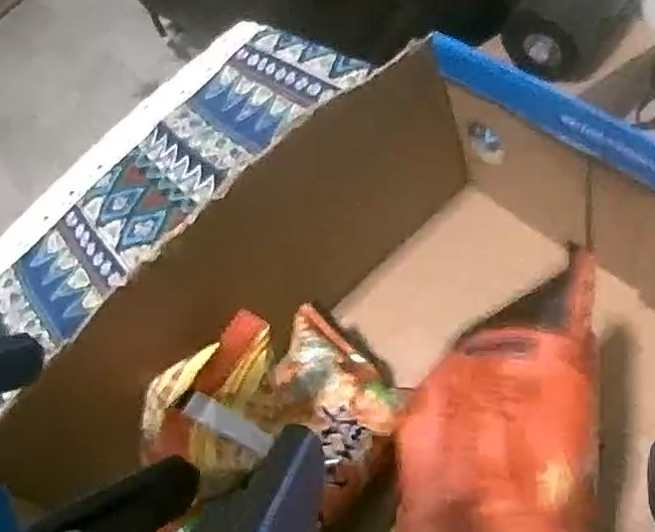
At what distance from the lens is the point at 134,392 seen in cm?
28.4

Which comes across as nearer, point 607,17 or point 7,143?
point 607,17

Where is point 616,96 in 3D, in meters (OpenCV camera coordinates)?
(0.401, -0.249, 0.793)

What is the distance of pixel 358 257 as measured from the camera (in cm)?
34.1

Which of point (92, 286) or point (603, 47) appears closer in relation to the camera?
point (92, 286)

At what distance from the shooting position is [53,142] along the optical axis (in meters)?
1.331

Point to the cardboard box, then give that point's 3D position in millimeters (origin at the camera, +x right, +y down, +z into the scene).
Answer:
[349, 198], at (11, -34, 314)

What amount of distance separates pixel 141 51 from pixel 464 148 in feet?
4.208

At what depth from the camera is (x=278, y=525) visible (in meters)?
0.088

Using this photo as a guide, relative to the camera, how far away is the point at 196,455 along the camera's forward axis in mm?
232

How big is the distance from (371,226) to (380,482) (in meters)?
0.134

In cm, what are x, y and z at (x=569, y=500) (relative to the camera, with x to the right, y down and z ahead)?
(6.9, 7.0, 16.4)

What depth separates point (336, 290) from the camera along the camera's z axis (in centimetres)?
34.3

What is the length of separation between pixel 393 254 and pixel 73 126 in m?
1.213

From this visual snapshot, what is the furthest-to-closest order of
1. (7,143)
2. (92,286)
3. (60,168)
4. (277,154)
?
(7,143) > (60,168) > (92,286) > (277,154)

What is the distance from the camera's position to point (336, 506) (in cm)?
25.5

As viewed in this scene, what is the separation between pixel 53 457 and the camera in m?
0.267

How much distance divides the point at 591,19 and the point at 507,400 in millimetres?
704
